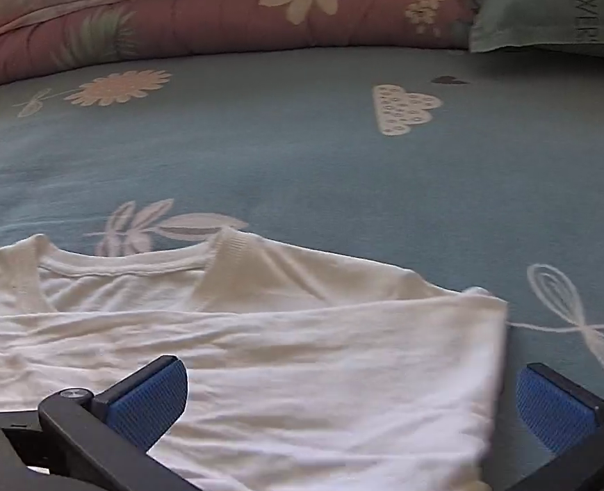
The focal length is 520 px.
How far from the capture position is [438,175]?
0.39m

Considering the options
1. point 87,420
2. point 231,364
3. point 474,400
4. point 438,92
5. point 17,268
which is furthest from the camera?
point 438,92

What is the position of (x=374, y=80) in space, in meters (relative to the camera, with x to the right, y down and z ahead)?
(0.083, -0.195, 0.585)

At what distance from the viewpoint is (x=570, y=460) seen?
0.07 meters

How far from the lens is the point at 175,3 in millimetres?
743

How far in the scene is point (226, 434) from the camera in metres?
0.22

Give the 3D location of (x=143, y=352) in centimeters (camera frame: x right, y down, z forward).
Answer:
(-8.7, 5.7, 26.8)

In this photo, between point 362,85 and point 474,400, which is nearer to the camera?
point 474,400

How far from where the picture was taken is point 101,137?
52.6cm

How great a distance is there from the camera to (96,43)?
30.27 inches

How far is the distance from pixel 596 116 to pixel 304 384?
438mm

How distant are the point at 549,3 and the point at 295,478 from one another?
61.7 centimetres

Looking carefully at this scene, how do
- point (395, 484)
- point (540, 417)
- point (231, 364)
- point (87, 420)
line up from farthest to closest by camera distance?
point (231, 364) → point (395, 484) → point (540, 417) → point (87, 420)

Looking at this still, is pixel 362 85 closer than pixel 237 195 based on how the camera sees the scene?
No

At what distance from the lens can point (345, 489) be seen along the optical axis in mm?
189

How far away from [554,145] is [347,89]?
0.24 metres

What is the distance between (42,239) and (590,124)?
1.674 ft

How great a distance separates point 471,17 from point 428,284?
1.823 ft

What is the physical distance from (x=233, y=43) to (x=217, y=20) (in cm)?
4.4

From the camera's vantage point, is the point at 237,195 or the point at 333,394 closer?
the point at 333,394

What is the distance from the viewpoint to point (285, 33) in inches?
28.77

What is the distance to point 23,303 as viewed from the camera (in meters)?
0.31

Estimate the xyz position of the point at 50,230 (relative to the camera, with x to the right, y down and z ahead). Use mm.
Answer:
(-206, -12, 387)
